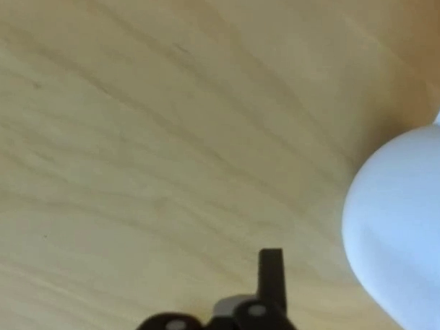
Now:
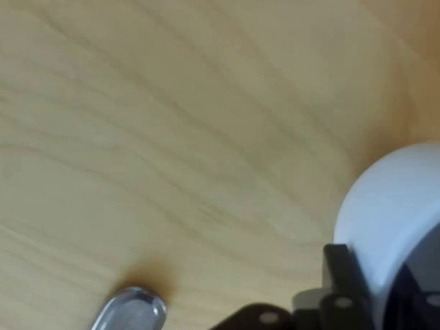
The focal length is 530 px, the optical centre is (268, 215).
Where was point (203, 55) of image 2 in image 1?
[242, 107]
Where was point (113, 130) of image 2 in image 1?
[157, 183]
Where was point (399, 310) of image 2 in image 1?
on the gripper
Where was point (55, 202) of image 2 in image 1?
[101, 257]
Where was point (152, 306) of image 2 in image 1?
out of view
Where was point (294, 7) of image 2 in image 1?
[327, 57]
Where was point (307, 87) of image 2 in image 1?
[342, 132]
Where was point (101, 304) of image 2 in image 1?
out of view
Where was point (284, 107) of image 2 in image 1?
[321, 152]
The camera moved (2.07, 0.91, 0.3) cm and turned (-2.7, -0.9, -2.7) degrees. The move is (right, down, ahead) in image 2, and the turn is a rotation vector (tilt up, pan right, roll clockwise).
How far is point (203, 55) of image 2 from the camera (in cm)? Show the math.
Match in image 1: (242, 107)
Lens distortion: small
Corrected for the turn = (242, 107) rotated by (2.7, 0.9, 2.7) degrees = (256, 80)
Shift in x = 256 − 203 = 53 px
Pixels from centre = 256 − 268 = -12 px
Depth = (focal length × move right − pixels from centre × move ahead) ÷ shift = (530 × 2.07 − (-12) × 0.3) ÷ 53 = (1097.1 − (-3.6)) ÷ 53 = 1100.7 ÷ 53 = 20.8 cm
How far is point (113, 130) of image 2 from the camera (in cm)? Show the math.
Match in image 1: (157, 183)
Lens distortion: small
Corrected for the turn = (157, 183) rotated by (2.7, 0.9, 2.7) degrees = (167, 153)
Shift in x = 167 − 113 = 54 px
Pixels from centre = 167 − 268 = -101 px
Depth = (focal length × move right − pixels from centre × move ahead) ÷ shift = (530 × 2.07 − (-101) × 0.3) ÷ 54 = (1097.1 − (-30.3)) ÷ 54 = 1127.4 ÷ 54 = 20.9 cm
